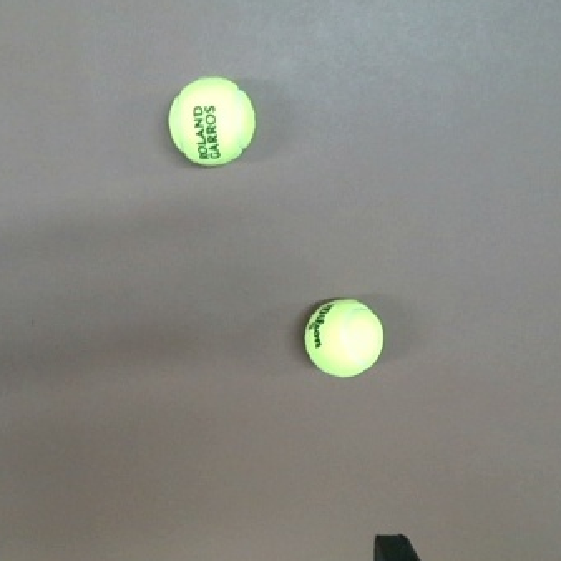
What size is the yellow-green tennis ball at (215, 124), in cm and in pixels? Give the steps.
Real span ≈ 6.5 cm
Endpoints: (181, 90), (241, 150)
Apparent span = √((241 - 181)² + (150 - 90)²) = 85 px
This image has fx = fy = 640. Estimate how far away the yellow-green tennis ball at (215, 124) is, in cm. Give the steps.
Distance from the camera = focal length × real span / apparent span = 640 × 6.5 / 85 = 48.9 cm
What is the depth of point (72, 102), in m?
0.547
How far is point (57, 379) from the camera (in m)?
0.624
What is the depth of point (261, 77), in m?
0.537
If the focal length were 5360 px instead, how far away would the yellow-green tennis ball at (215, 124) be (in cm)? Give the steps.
Distance from the camera = focal length × real span / apparent span = 5360 × 6.5 / 85 = 409.9 cm
